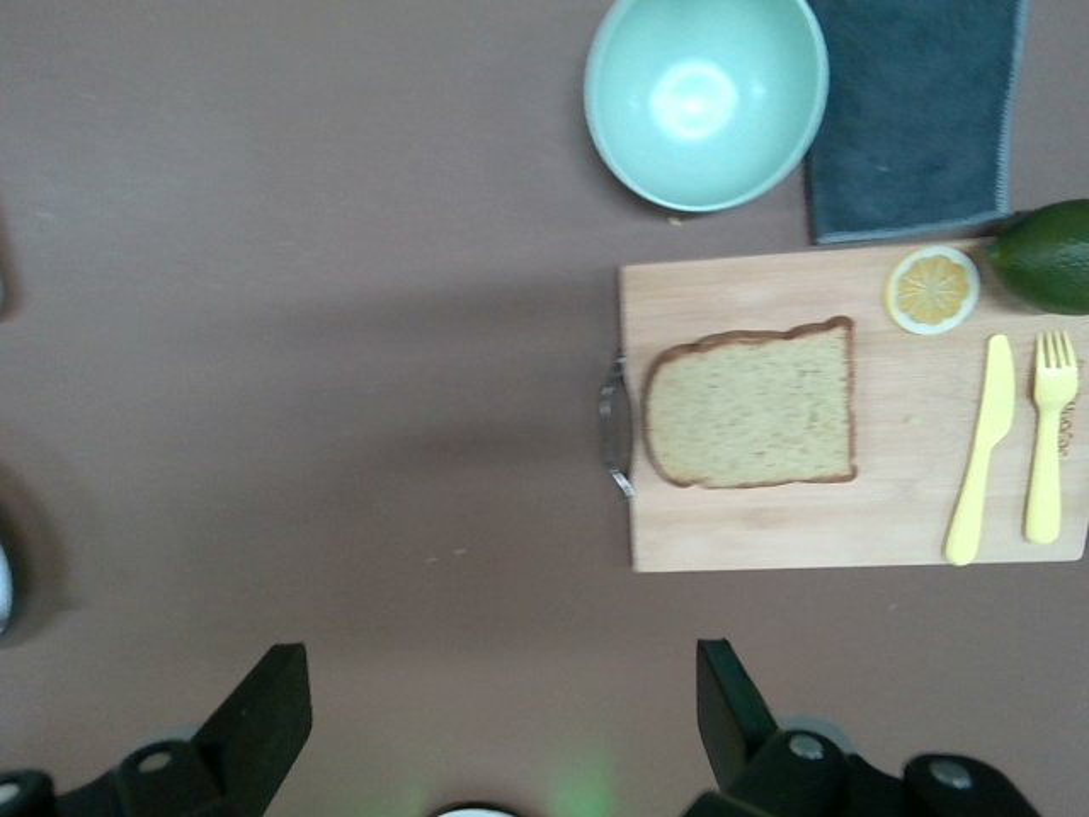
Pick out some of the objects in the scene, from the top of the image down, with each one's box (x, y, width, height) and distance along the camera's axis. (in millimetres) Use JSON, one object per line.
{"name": "turquoise bowl", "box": [584, 0, 245, 211], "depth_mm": 415}
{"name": "dark blue towel", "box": [808, 0, 221, 243], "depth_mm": 412}
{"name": "green avocado", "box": [987, 199, 102, 116], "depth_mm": 368}
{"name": "wooden cutting board", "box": [619, 242, 470, 330], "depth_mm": 456}
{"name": "lemon half", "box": [885, 245, 95, 90], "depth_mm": 431}
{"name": "bread slice", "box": [643, 317, 213, 171], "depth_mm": 452}
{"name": "yellow fork", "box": [1024, 332, 55, 213], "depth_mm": 437}
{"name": "yellow knife", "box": [944, 335, 70, 230], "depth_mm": 453}

